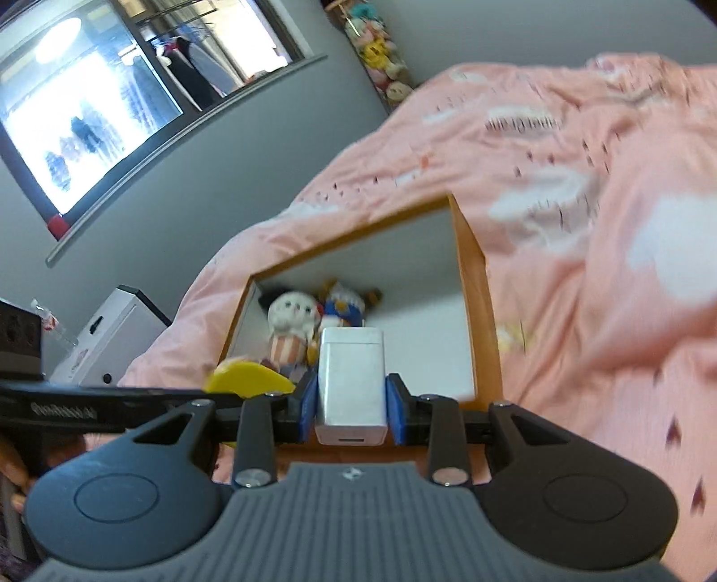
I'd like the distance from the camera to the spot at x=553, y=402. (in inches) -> 8.5 in
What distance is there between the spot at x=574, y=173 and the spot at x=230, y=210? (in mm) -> 1435 mm
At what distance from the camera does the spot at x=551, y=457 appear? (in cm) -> 5.7 cm
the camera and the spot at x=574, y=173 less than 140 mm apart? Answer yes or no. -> no
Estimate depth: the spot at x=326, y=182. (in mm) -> 784 mm
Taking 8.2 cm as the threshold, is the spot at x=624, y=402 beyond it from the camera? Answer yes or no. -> yes
